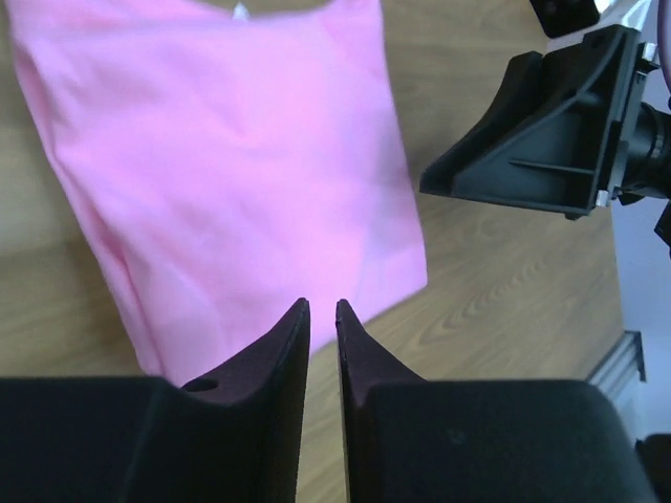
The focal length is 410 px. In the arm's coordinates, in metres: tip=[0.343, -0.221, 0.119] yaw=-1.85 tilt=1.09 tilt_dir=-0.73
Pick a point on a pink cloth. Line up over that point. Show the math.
Pink cloth: at (224, 151)
Going straight down, the gripper lands at: (222, 299)
Error right in the picture ≈ -0.001 m
Error up in the picture ≈ 0.078 m
Picture right, in the arm's axes = (cos(yaw), sin(yaw)) = (cos(-1.85), sin(-1.85)) = (-0.276, -0.961)
Picture up, in the arm's axes = (-sin(yaw), cos(yaw)) = (0.961, -0.276)
Move = error right × picture right + error up × picture up = -0.001 × (-0.276, -0.961) + 0.078 × (0.961, -0.276) = (0.075, -0.021) m
Goal = tip + move = (0.343, -0.221) + (0.075, -0.021) = (0.418, -0.242) m
Distance to move = √(0.075² + (-0.021)²) = 0.078 m
Lined up already (within 0.02 m)? 0.078 ≥ 0.02, so no
